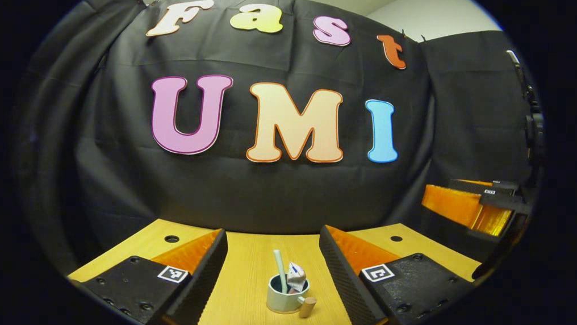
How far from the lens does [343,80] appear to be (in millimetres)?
618

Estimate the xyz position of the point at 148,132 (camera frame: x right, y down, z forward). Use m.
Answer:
(-0.475, -0.109, 0.476)

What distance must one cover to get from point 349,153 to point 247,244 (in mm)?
503

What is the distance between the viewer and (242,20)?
539 millimetres

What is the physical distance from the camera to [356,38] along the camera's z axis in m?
0.628

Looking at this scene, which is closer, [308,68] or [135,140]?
[135,140]

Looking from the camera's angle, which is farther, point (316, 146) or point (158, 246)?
point (316, 146)

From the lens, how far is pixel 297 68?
59.1cm

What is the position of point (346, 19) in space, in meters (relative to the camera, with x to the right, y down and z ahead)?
(0.327, -0.831, 0.621)

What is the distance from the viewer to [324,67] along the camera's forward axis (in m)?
0.609

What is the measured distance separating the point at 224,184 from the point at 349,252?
53.0cm

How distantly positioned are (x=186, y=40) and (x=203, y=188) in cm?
66.5

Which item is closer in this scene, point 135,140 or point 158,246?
point 158,246

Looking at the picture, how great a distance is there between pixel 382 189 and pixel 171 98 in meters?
0.889

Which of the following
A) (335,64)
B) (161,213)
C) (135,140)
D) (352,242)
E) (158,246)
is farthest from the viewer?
(335,64)

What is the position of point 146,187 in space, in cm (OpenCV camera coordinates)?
(-50.1, 11.2, 50.0)

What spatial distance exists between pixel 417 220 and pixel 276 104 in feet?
3.120

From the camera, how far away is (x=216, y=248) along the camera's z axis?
0.106 metres

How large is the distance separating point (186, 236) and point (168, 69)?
677mm

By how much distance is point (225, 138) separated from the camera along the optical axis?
0.548 m

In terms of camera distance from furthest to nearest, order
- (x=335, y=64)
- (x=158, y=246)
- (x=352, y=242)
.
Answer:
(x=335, y=64) → (x=158, y=246) → (x=352, y=242)

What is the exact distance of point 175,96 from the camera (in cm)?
48.4

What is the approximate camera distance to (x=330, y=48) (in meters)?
0.609
